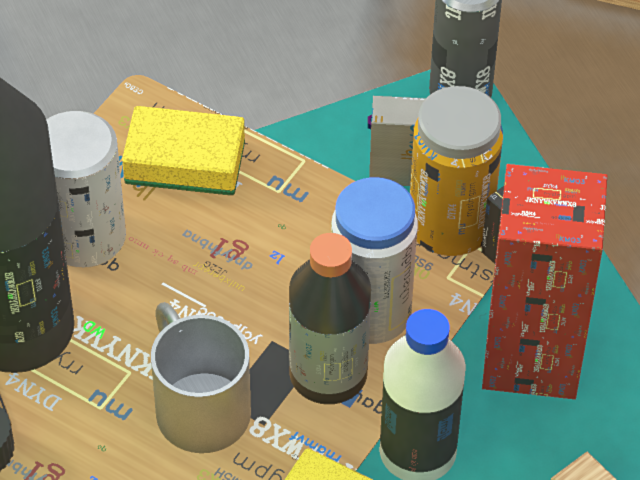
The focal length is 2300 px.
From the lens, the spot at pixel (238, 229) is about 1.8 m away.
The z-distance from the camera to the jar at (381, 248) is 1.7 m.
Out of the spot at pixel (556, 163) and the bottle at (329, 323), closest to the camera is the bottle at (329, 323).
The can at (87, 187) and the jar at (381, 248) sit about 0.2 m from each other.
